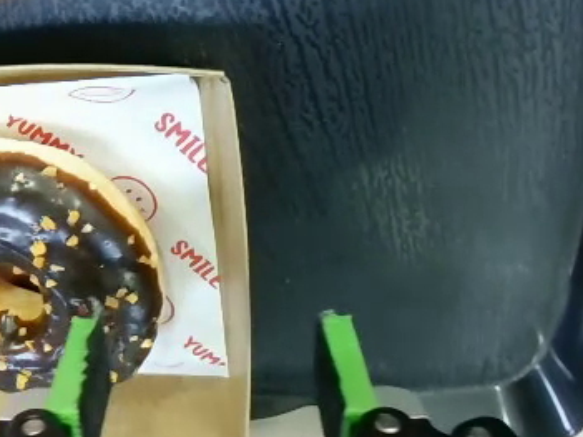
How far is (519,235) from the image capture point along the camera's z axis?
19.1cm

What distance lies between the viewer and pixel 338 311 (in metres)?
0.207

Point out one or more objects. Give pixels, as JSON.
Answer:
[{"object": "dark chocolate donut", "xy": [24, 274]}]

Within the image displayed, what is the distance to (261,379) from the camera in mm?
226

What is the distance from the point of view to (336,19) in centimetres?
15.3

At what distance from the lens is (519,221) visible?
188 mm

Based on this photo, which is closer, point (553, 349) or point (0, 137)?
point (0, 137)

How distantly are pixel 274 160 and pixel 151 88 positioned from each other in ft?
0.169

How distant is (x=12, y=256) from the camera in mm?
134

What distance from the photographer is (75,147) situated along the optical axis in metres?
0.137

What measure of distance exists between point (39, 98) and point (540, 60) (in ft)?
0.441

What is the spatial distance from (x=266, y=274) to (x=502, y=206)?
8.0cm

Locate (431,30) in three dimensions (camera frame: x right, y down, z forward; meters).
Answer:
(0.039, -0.050, 0.155)

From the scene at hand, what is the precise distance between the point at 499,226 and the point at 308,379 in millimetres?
92

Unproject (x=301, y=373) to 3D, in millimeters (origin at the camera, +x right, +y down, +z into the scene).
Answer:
(5, 59, 225)

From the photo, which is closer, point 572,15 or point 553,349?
point 572,15

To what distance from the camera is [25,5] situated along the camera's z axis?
149 mm

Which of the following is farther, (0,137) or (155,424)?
(155,424)
